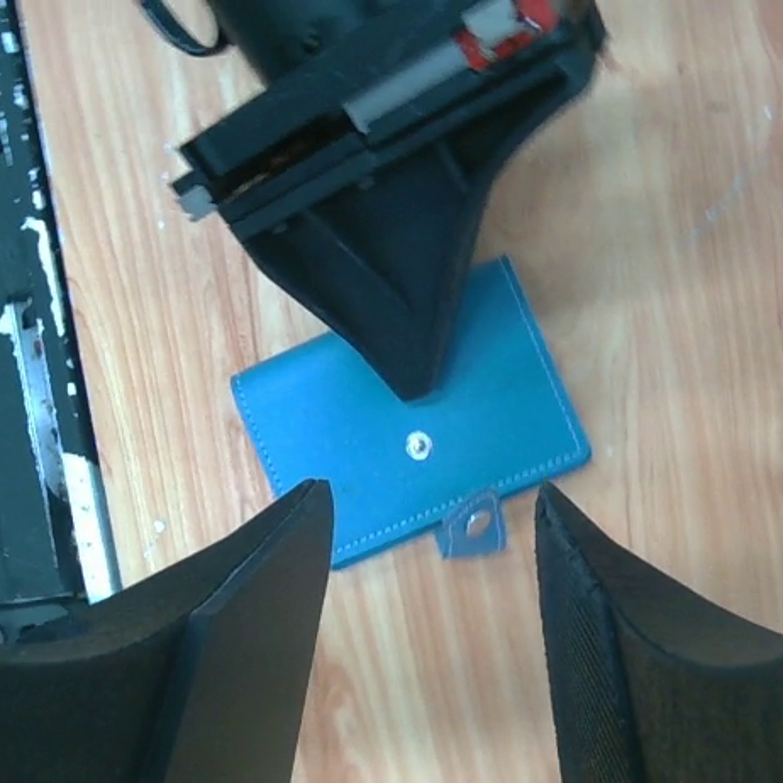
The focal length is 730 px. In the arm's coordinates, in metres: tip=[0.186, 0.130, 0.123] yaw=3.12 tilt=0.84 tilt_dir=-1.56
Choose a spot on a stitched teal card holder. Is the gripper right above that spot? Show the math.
Stitched teal card holder: pixel (416, 456)
Where the gripper would land: (449, 452)
Offset right in the image ≈ -0.011 m
Offset up in the image ≈ -0.001 m
Image right, in the arm's axes = (cos(yaw), sin(yaw)) = (cos(3.12), sin(3.12)) = (-1.000, 0.022)
Image up, in the arm's axes = (-sin(yaw), cos(yaw)) = (-0.022, -1.000)
Move = offset right × image right + offset up × image up = -0.011 × (-1.000, 0.022) + (-0.001) × (-0.022, -1.000) = (0.011, 0.001) m
Goal = tip + move = (0.186, 0.130) + (0.011, 0.001) = (0.197, 0.131) m
Length of the move = √(0.011² + 0.001²) = 0.011 m
Lined up (within 0.02 m)? 0.011 < 0.02, so yes
